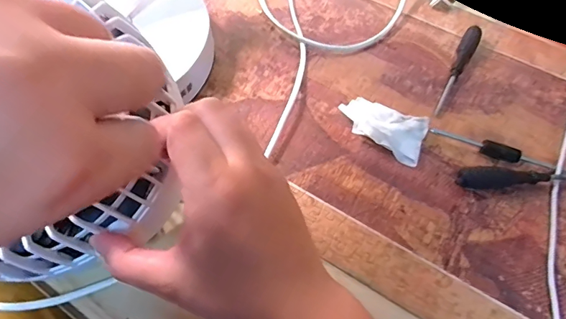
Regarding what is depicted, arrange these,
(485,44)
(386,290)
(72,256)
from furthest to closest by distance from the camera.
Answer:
(485,44) > (386,290) > (72,256)

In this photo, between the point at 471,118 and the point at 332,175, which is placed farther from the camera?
the point at 471,118

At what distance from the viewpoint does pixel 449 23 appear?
474mm

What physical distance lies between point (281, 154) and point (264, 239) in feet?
0.596

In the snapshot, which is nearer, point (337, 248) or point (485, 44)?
point (337, 248)

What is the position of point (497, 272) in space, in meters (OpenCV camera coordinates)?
(0.160, 0.085, 0.319)

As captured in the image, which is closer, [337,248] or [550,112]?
[337,248]

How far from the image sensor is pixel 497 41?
458mm

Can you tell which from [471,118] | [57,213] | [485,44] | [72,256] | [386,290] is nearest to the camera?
[57,213]

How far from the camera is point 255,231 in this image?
193mm

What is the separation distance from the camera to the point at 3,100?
0.298ft

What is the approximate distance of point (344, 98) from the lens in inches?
16.05

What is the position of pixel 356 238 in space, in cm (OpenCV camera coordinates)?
(5.7, 6.1, 32.9)

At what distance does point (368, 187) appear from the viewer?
1.165 feet

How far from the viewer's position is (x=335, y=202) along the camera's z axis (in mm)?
347

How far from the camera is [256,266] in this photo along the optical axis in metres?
0.193

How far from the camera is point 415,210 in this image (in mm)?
345

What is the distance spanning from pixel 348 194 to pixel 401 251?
2.40 inches

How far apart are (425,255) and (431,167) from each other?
81 mm

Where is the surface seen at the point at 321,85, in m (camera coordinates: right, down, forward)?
(0.037, -0.072, 0.414)

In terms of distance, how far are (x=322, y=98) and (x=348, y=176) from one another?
0.088m

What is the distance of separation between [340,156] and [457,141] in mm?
108

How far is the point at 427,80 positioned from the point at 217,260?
31.3 cm
